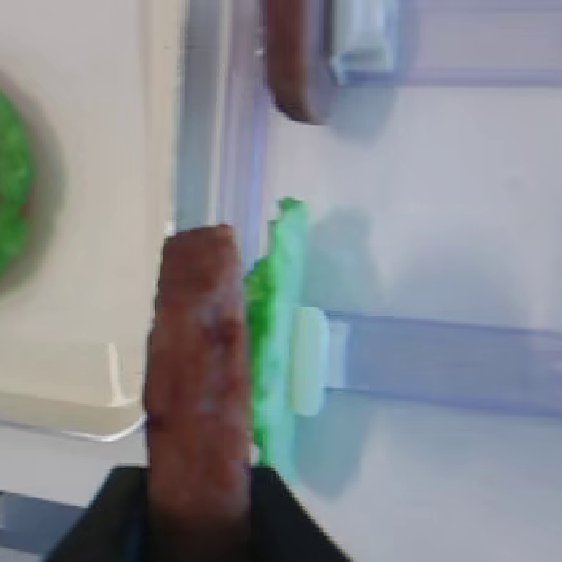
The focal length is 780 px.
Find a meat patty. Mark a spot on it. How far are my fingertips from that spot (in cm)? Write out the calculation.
Where the fingertips would meet: pixel (191, 517), depth ≈ 12.2 cm
Meat patty: pixel (198, 375), depth ≈ 10.4 cm
Ahead = object depth − fingertip depth = 10.4 − 12.2 = -1.8 cm
Right of the fingertips ≈ 0.1 cm
Down from the fingertips ≈ -2.3 cm
Straight-line distance = √(ahead² + right² + down²) = √((-1.8)² + 0.1² + (-2.3)²) = 2.9 cm
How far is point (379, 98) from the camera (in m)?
0.31
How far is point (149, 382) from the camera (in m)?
0.11
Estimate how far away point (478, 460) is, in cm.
30.9
